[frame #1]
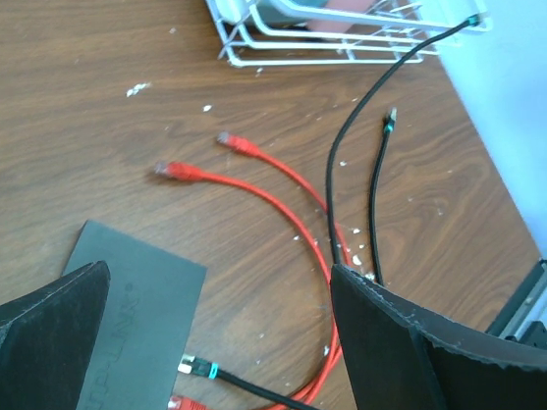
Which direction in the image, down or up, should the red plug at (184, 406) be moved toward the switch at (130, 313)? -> up
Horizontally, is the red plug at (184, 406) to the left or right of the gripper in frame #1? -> left
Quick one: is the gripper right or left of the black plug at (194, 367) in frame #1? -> right
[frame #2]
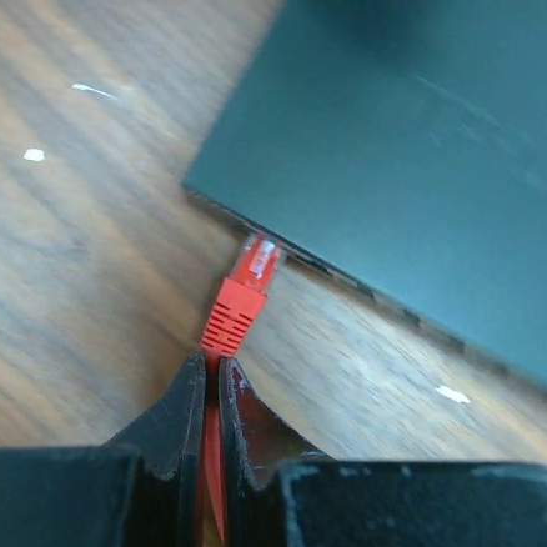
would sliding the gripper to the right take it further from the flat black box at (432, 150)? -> No
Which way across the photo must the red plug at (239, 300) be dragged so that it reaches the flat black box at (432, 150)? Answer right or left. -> right
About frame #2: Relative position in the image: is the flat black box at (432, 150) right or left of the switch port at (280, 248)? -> right
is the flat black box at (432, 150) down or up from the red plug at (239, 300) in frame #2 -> up
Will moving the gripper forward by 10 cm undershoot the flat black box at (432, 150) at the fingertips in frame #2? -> No
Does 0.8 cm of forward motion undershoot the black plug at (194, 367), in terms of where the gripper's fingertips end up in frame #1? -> Yes
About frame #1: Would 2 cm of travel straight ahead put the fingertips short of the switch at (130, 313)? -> Yes
